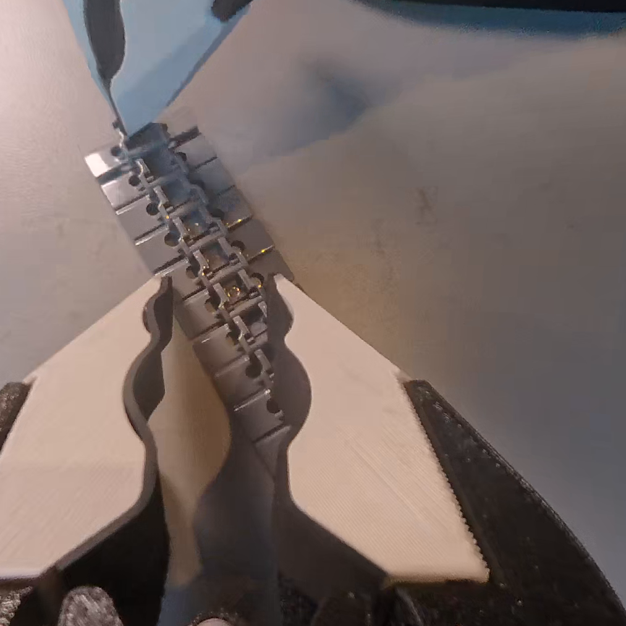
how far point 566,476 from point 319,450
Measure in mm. About 112 mm, straight-line.
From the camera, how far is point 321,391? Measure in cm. 9.5 cm.
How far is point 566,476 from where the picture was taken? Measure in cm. I'd say 16.2 cm.
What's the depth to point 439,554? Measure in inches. It's roughly 2.7 in from the lens.
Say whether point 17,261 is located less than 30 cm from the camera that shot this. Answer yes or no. yes
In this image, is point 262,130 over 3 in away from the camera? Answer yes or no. yes
